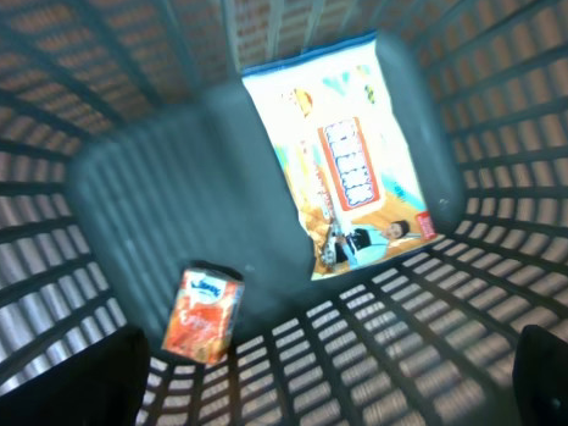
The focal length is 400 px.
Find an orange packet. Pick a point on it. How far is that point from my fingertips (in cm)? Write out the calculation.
Where the fingertips would meet: pixel (320, 347), depth ≈ 9.5 cm
Orange packet: pixel (199, 330), depth ≈ 34.8 cm
Ahead = object depth - fingertip depth = 34.8 - 9.5 = 25.3 cm
Right of the fingertips ≈ -10.9 cm
Down from the fingertips ≈ 7.5 cm
Distance = √(ahead² + right² + down²) = √(25.3² + (-10.9)² + 7.5²) = 28.6 cm
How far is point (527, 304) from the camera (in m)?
0.263
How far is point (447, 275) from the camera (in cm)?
34.3
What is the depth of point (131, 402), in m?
0.089
